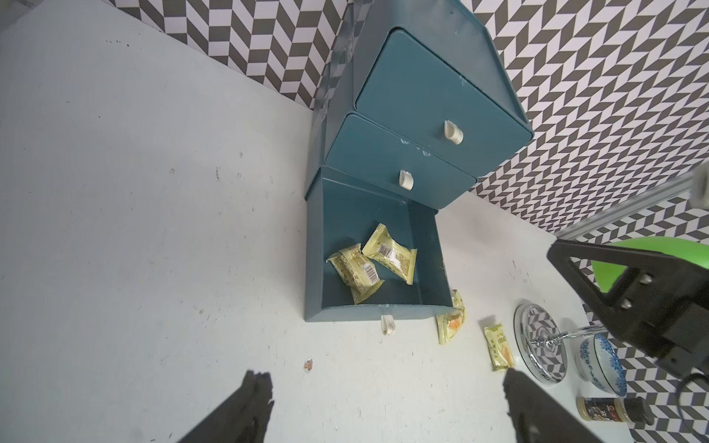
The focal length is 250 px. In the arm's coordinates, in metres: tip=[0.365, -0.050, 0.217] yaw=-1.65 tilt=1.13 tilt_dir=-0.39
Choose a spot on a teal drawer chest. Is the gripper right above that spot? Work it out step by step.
Teal drawer chest: at (419, 120)
Where the gripper would land: (260, 393)
Gap right in the image ~ 0.065 m
Gap up in the image ~ 0.214 m
Image right, in the arm's axes = (cos(yaw), sin(yaw)) = (cos(-1.65), sin(-1.65)) = (-0.079, -0.997)
Image up, in the arm's axes = (-sin(yaw), cos(yaw)) = (0.997, -0.079)
Move = gap right * image right + gap up * image up = 0.065 * (-0.079, -0.997) + 0.214 * (0.997, -0.079) = (0.208, -0.082) m
Goal = tip + move = (0.365, -0.050) + (0.208, -0.082) = (0.573, -0.132) m
Length of the move = sqrt(0.208**2 + (-0.082)**2) = 0.224 m
Lined up (within 0.02 m)? 0.224 >= 0.02, so no
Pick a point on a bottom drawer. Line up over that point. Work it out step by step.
Bottom drawer: at (348, 205)
Where the gripper would land: (260, 393)
Gap right in the image ~ 0.078 m
Gap up in the image ~ 0.242 m
Image right, in the arm's axes = (cos(yaw), sin(yaw)) = (cos(-1.65), sin(-1.65)) = (-0.079, -0.997)
Image up, in the arm's axes = (-sin(yaw), cos(yaw)) = (0.997, -0.079)
Move = gap right * image right + gap up * image up = 0.078 * (-0.079, -0.997) + 0.242 * (0.997, -0.079) = (0.235, -0.097) m
Goal = tip + move = (0.365, -0.050) + (0.235, -0.097) = (0.600, -0.147) m
Length of the move = sqrt(0.235**2 + (-0.097)**2) = 0.254 m
Lined up already (within 0.02 m)? 0.254 >= 0.02, so no
